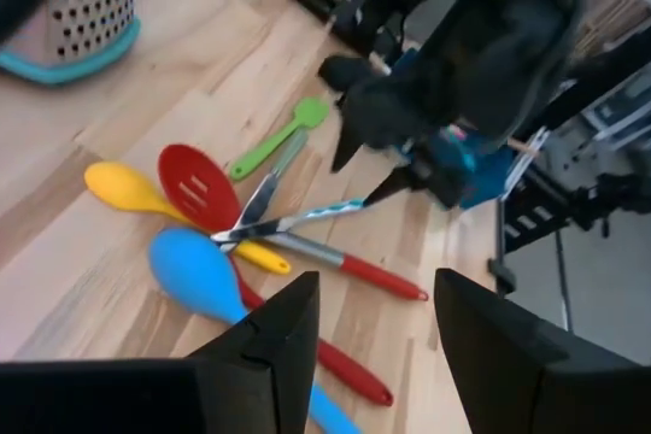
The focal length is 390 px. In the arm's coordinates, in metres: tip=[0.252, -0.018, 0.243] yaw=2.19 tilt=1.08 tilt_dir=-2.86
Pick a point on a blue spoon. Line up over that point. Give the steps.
Blue spoon: at (193, 271)
Where the gripper would land: (179, 422)
Offset right in the image ≈ -0.020 m (measured parallel to the ground, though from here the point appears right of the landing spot)
Offset up in the image ≈ 0.110 m
Image right, in the arm's axes = (cos(yaw), sin(yaw)) = (cos(2.19), sin(2.19)) = (-0.580, 0.814)
Image up, in the arm's axes = (-sin(yaw), cos(yaw)) = (-0.814, -0.580)
Move = offset right * image right + offset up * image up = -0.020 * (-0.580, 0.814) + 0.110 * (-0.814, -0.580) = (-0.078, -0.080) m
Target = tip + move = (0.252, -0.018) + (-0.078, -0.080) = (0.174, -0.098) m
Distance to move = sqrt((-0.078)^2 + (-0.080)^2) = 0.112 m
Lined up before the move (within 0.02 m)? 0.112 >= 0.02, so no
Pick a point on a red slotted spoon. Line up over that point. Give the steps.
Red slotted spoon: at (200, 186)
Where the gripper would land: (179, 422)
Offset right in the image ≈ -0.034 m (measured parallel to the ground, though from here the point appears right of the landing spot)
Offset up in the image ≈ 0.196 m
Image right, in the arm's axes = (cos(yaw), sin(yaw)) = (cos(2.19), sin(2.19)) = (-0.580, 0.814)
Image up, in the arm's axes = (-sin(yaw), cos(yaw)) = (-0.814, -0.580)
Move = offset right * image right + offset up * image up = -0.034 * (-0.580, 0.814) + 0.196 * (-0.814, -0.580) = (-0.140, -0.141) m
Target = tip + move = (0.252, -0.018) + (-0.140, -0.141) = (0.112, -0.159) m
Distance to move = sqrt((-0.140)^2 + (-0.141)^2) = 0.199 m
Lined up before the move (within 0.02 m)? 0.199 >= 0.02, so no
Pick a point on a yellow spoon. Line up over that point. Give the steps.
Yellow spoon: at (128, 186)
Where the gripper would land: (179, 422)
Offset right in the image ≈ -0.090 m
Offset up in the image ≈ 0.181 m
Image right, in the arm's axes = (cos(yaw), sin(yaw)) = (cos(2.19), sin(2.19)) = (-0.580, 0.814)
Image up, in the arm's axes = (-sin(yaw), cos(yaw)) = (-0.814, -0.580)
Move = offset right * image right + offset up * image up = -0.090 * (-0.580, 0.814) + 0.181 * (-0.814, -0.580) = (-0.095, -0.178) m
Target = tip + move = (0.252, -0.018) + (-0.095, -0.178) = (0.157, -0.196) m
Distance to move = sqrt((-0.095)^2 + (-0.178)^2) = 0.202 m
Lined up before the move (within 0.02 m)? 0.202 >= 0.02, so no
